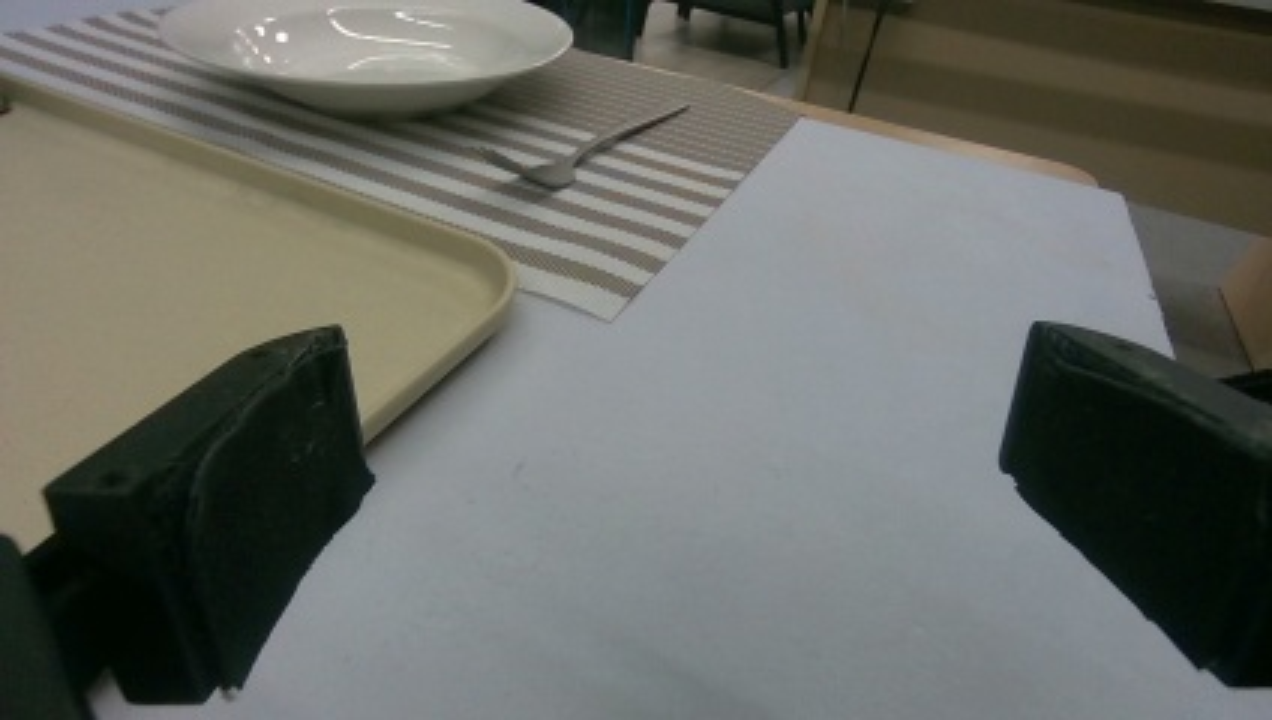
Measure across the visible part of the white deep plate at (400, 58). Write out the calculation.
Physical span ≈ 16.8 cm
Opposite edges: (193, 58), (553, 58)
Span in pixels = 553 − 193 = 360 px
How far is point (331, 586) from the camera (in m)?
0.143
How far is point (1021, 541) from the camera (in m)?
0.166
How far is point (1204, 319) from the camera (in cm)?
164.9
